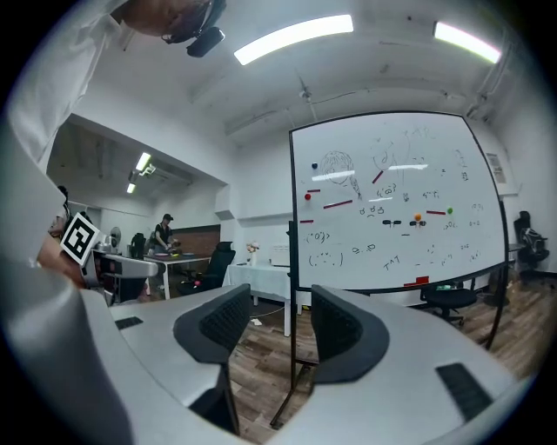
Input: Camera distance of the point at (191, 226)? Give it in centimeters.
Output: 355.6 cm
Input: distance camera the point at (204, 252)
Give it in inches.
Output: 126.4 in
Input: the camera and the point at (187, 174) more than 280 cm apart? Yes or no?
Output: yes
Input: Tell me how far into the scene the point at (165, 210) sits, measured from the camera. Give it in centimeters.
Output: 443.9 cm
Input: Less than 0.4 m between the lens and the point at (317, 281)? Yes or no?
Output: no
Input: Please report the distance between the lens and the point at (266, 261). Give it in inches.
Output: 88.0 in
